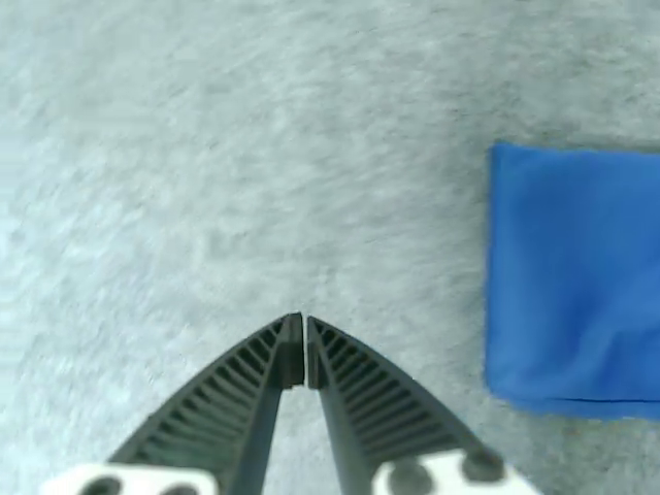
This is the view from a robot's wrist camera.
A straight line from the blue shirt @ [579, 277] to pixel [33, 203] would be 34.3 cm long.
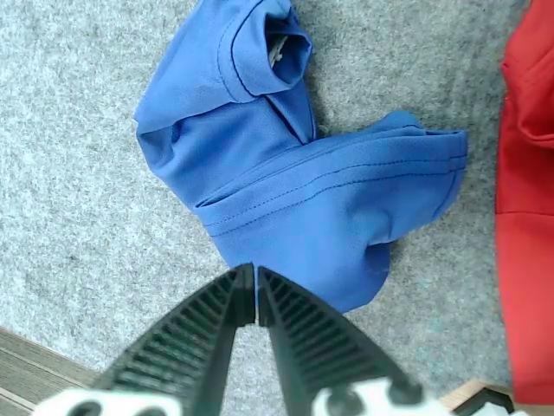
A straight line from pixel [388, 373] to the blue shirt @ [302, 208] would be 11.6 cm long.
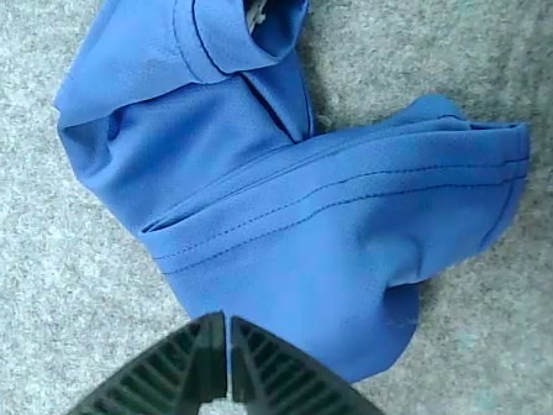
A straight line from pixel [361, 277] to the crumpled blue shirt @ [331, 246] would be 1.4 cm long.
